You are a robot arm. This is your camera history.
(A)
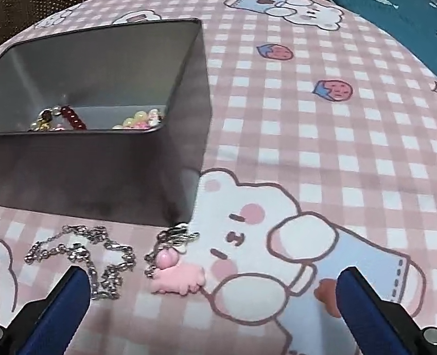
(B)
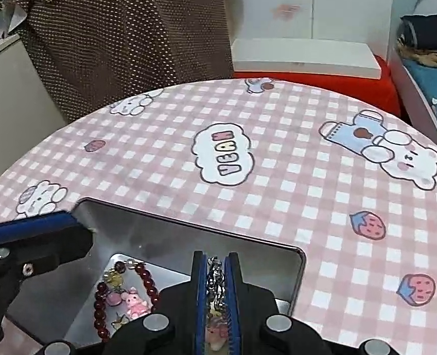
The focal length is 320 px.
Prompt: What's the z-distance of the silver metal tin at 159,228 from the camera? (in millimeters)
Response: 183 millimetres.

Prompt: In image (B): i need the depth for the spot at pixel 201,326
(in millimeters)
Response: 81 millimetres.

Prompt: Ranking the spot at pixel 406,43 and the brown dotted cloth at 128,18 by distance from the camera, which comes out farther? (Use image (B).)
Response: The spot at pixel 406,43.

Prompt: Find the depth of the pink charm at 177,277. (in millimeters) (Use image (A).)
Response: 142 millimetres.

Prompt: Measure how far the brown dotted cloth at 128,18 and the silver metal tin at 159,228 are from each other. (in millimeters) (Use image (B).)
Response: 674 millimetres.

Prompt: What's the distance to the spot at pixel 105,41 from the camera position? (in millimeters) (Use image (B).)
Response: 748 millimetres.

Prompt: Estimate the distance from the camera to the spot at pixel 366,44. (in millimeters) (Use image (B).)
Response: 1273 millimetres.

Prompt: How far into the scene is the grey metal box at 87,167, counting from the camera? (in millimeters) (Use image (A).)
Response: 128 millimetres.

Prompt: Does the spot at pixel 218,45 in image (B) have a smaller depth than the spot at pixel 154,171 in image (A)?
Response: No.

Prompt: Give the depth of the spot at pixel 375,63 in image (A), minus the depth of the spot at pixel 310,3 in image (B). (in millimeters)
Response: -976 millimetres.

